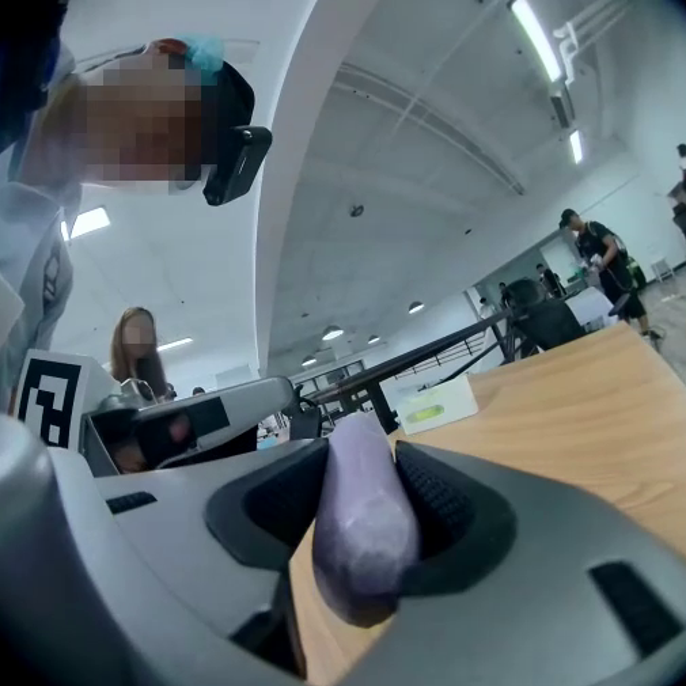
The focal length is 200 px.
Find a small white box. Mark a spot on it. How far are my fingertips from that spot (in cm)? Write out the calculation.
Where the fingertips would meet: at (347, 440), depth ≈ 10.7 cm
Small white box: at (432, 404), depth ≈ 60.1 cm
Forward = object depth − fingertip depth = 60.1 − 10.7 = 49.4 cm
Right of the fingertips ≈ 23.0 cm
Down from the fingertips ≈ 13.3 cm
Straight-line distance = √(forward² + right² + down²) = √(49.4² + 23.0² + 13.3²) = 56.1 cm
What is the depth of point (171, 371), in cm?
405.8
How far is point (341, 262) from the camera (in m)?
4.443
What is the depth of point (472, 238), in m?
4.891
